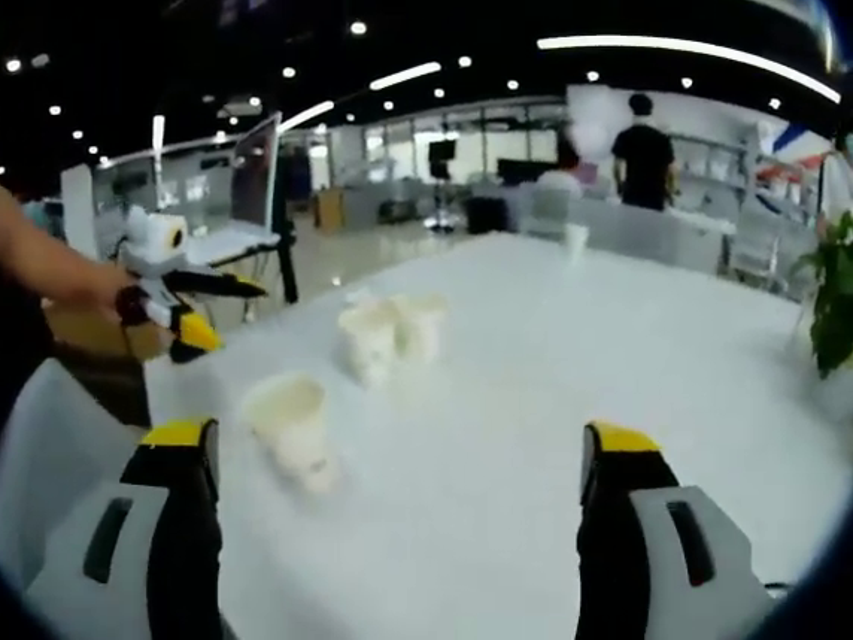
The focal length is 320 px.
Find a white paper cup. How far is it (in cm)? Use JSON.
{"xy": [367, 325], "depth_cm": 37.4}
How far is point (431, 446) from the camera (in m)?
0.29
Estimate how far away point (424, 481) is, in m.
0.25
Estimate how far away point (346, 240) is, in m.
5.00
